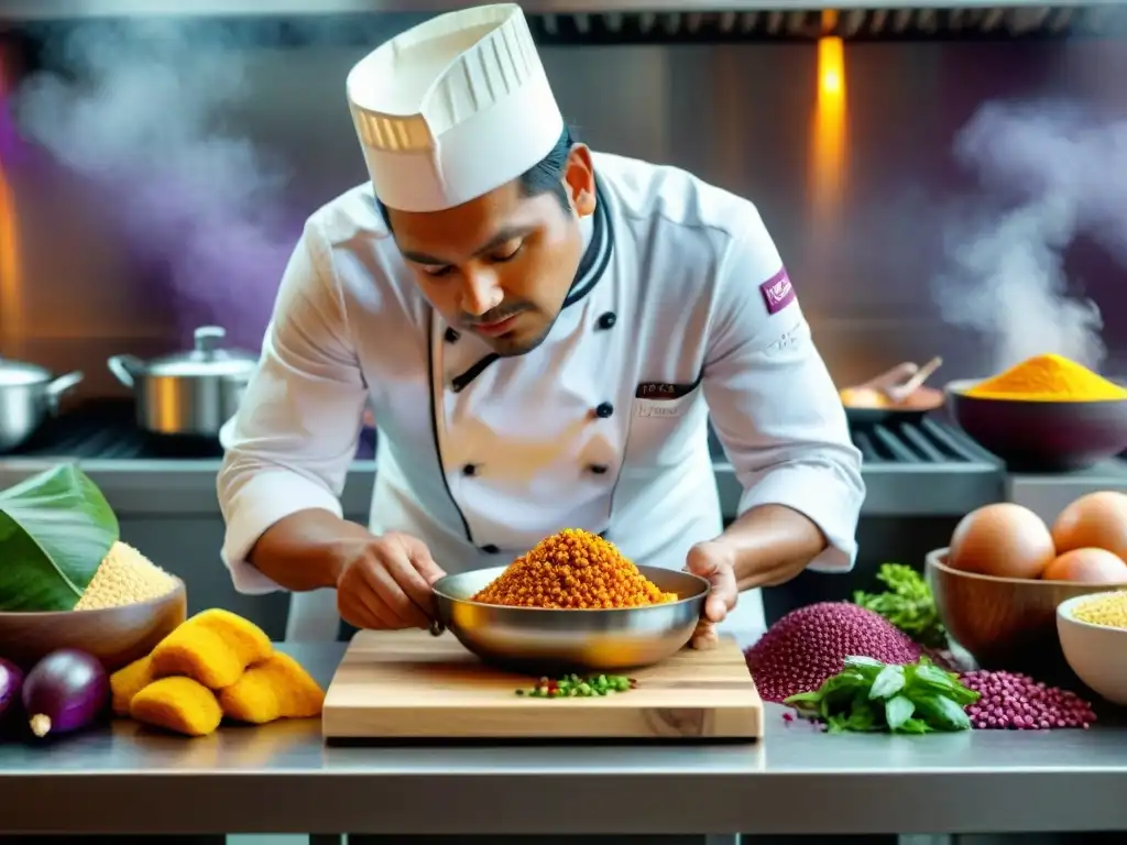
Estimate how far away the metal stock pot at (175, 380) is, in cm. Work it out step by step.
Edges: (107, 365), (256, 365)
Real size ≈ 29.1 cm
Apparent size = 256 − 107 = 149 px
Focal length ≈ 1460 px
Depth = focal length × real size / apparent size = 1460 × 29.1 / 149 = 285.1 cm
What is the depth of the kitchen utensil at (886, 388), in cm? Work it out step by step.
Edges: (844, 409), (940, 390)
Real size ≈ 21.4 cm
Apparent size = √((940 − 844)² + (409 − 390)²) = 98 px
Depth = focal length × real size / apparent size = 1460 × 21.4 / 98 = 318.8 cm
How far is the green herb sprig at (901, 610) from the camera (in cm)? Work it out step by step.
Edges: (856, 591), (946, 647)
Real size ≈ 13.0 cm
Apparent size = √((946 − 856)² + (647 − 591)²) = 106 px
Depth = focal length × real size / apparent size = 1460 × 13.0 / 106 = 179.1 cm
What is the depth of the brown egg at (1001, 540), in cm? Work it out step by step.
Edges: (949, 545), (1054, 545)
Real size ≈ 11.5 cm
Apparent size = 1054 − 949 = 105 px
Depth = focal length × real size / apparent size = 1460 × 11.5 / 105 = 159.9 cm
